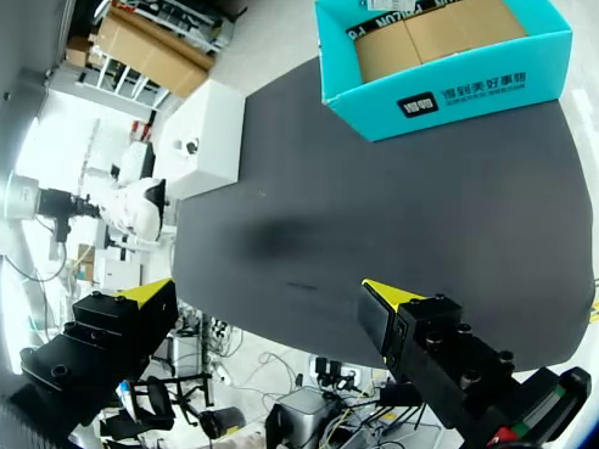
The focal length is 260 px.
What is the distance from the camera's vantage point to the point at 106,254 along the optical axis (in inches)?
128.36

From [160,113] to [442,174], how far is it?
5119 millimetres

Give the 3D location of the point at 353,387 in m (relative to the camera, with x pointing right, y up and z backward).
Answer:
(0.274, -0.775, -1.025)

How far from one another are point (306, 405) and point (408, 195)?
1085 millimetres

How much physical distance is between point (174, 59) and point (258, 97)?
9.836 feet

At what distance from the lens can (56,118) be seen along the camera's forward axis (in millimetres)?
2813

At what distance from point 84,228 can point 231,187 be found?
4.151 metres

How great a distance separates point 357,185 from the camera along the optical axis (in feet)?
1.544

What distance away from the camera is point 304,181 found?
55.5 cm

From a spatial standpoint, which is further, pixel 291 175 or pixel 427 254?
pixel 291 175

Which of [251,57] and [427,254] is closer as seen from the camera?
[427,254]

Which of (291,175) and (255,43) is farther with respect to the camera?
(255,43)

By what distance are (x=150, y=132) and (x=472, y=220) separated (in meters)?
5.338

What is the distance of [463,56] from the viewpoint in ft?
0.690

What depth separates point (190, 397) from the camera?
2073 millimetres

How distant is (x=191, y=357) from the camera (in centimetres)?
184.0

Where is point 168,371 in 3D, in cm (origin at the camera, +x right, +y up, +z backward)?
(-105.8, -131.3, -174.4)

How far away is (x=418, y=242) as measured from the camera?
38.5cm

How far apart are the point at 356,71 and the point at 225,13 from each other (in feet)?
12.354

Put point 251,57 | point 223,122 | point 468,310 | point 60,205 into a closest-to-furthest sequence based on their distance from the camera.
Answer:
1. point 468,310
2. point 60,205
3. point 223,122
4. point 251,57

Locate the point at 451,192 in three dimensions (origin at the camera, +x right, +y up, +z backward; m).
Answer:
(0.242, 0.042, -0.356)

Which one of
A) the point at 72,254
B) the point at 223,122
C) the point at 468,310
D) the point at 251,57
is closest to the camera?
the point at 468,310

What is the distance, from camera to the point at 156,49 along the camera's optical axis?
2.370 metres
